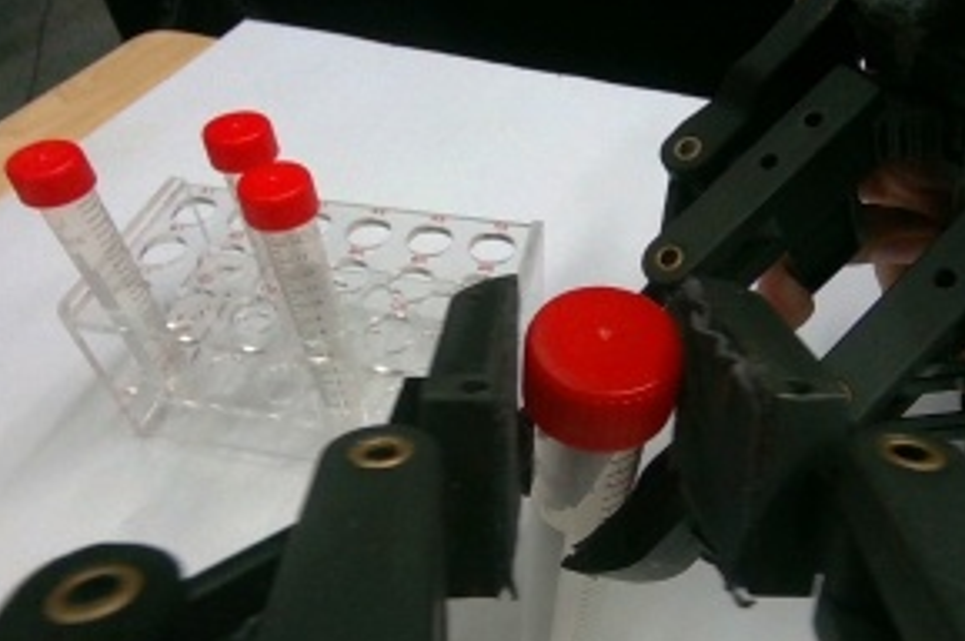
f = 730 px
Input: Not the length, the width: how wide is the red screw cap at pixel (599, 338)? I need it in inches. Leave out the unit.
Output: 0.7
